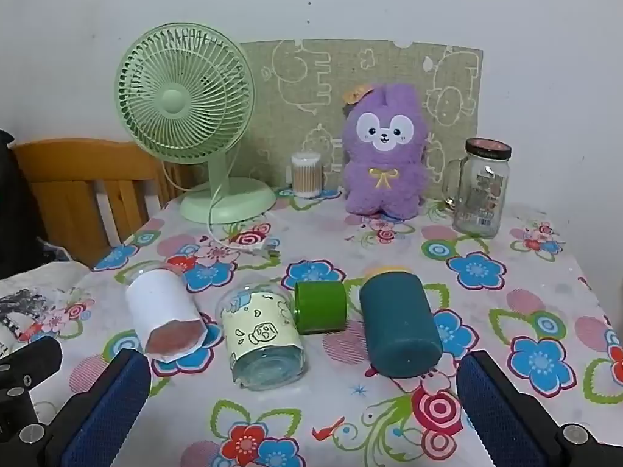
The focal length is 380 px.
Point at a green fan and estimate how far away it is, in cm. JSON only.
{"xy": [184, 86], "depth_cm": 46.0}
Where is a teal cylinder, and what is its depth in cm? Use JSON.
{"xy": [404, 347], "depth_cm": 29.7}
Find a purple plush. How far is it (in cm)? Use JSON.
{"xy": [384, 133], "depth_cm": 56.1}
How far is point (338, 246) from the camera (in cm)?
53.0
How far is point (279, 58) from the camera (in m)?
0.61
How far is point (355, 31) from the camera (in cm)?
56.2
